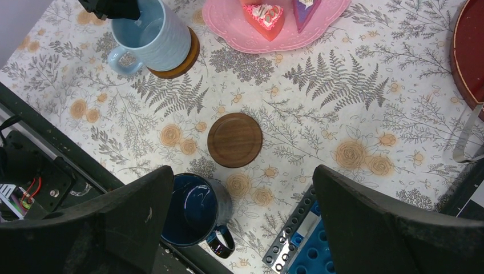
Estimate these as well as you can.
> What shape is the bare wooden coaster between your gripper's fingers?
The wooden coaster is round.
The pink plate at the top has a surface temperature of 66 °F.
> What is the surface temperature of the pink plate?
66 °F
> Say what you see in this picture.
A gripper reaches over a floral tablecloth holding two mugs, wooden coasters and a pink plate with small colorful items on it.
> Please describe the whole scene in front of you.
You are looking down at a table covered with a pale cloth printed with ferns and flowers. A light-blue mug stands on a wooden coaster at the upper left, a dark-blue mug lies on its side near the bottom, and an empty coaster sits between them. A pink plate with a heart-shaped item is at the top, a blue and gray object is at the bottom, and part of something dark red shows at the right.
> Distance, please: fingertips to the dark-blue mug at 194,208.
25.5 cm
